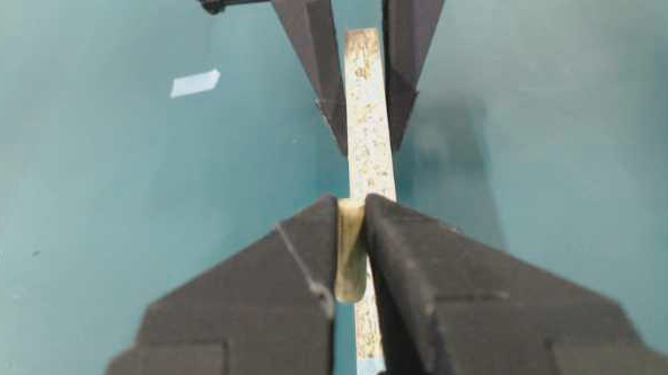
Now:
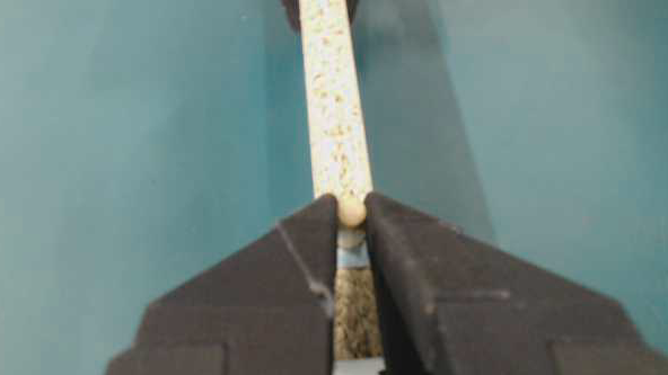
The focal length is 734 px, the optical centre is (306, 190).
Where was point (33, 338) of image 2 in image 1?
out of view
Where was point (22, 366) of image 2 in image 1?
out of view
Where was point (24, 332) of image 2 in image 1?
out of view
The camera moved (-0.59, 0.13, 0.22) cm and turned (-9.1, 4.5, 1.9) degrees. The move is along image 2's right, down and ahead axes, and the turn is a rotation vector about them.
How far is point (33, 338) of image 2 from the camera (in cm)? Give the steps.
Match in image 1: out of view, so can't triangulate
Depth: about 22.9 cm
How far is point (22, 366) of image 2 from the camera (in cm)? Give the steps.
Match in image 1: out of view, so can't triangulate
Depth: about 22.3 cm
